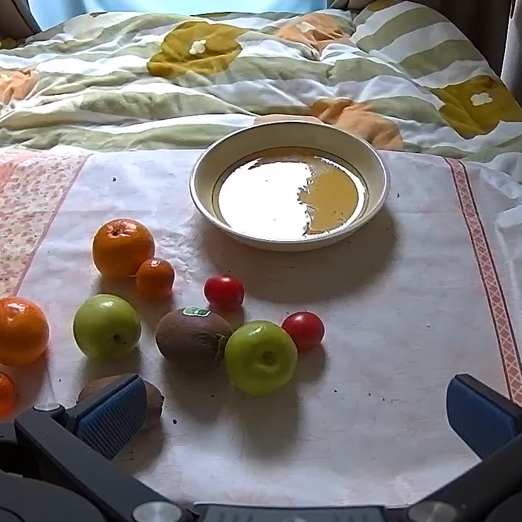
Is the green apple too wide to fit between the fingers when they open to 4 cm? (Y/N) Y.
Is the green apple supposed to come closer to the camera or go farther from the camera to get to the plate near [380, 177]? Farther.
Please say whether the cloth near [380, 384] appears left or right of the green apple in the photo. Right.
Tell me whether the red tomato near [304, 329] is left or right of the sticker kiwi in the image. Right.
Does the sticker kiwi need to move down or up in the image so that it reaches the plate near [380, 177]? Up.
